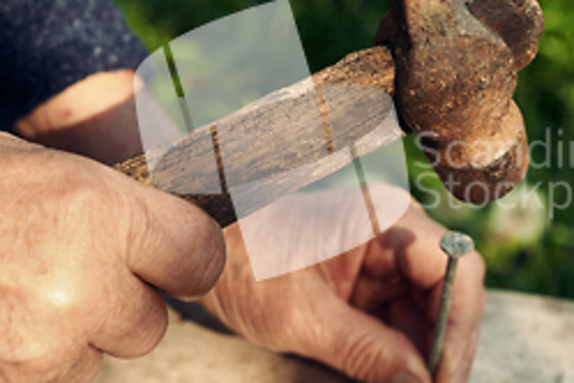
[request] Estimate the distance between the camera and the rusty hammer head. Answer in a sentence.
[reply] It's roughly 41.5 cm from the lens.
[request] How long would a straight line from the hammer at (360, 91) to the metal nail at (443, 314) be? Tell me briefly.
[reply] Straight line: 12.7 cm.
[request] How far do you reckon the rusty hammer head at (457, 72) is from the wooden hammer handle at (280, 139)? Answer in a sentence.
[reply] The distance is about 7.3 cm.
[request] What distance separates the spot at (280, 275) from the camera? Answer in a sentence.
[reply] The depth is 54.6 cm.
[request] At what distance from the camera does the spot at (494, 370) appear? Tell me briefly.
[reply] 57.3 cm or so.
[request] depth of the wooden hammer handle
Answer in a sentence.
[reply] It's about 41.5 cm away.
